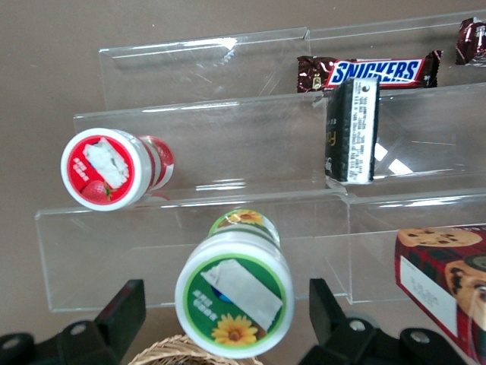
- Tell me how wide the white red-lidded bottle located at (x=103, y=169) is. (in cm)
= 5.2
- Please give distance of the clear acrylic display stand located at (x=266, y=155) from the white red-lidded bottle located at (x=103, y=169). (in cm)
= 20.2
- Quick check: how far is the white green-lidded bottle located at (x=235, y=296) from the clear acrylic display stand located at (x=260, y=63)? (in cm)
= 28.7
